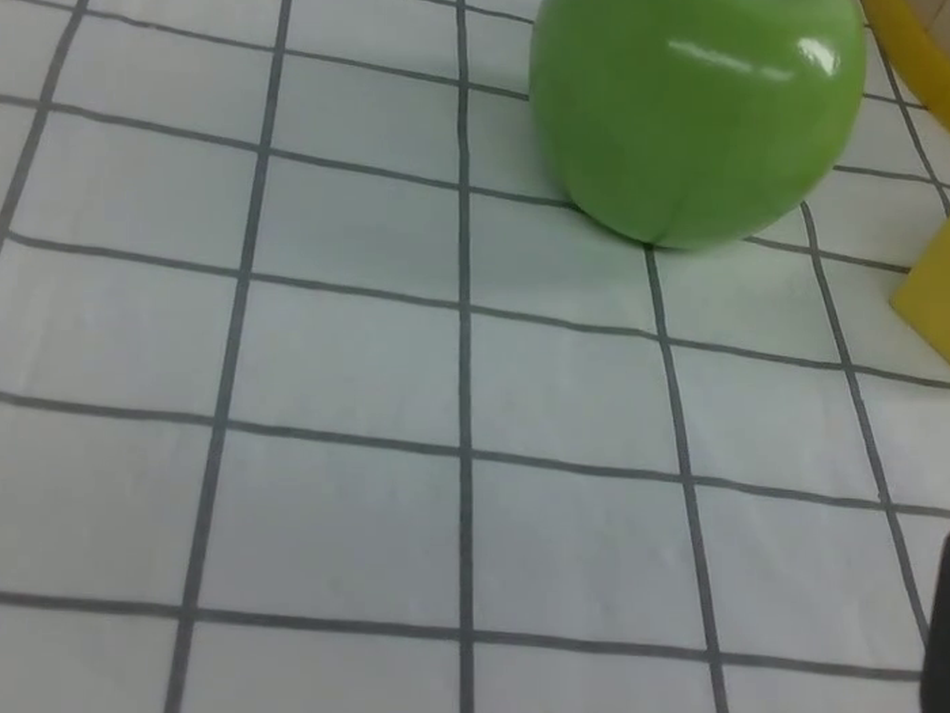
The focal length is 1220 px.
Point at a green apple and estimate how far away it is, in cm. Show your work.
Position in the image: (698, 30)
Edges: (536, 18), (845, 138)
Span in pixels = √((845 - 536)² + (138 - 18)²) = 331 px
Real span ≈ 7.7 cm
Distance = focal length × real span / span in pixels = 1220 × 7.7 / 331 = 28.4 cm
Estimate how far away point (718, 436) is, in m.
0.269
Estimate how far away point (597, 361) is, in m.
0.274
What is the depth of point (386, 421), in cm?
24.5
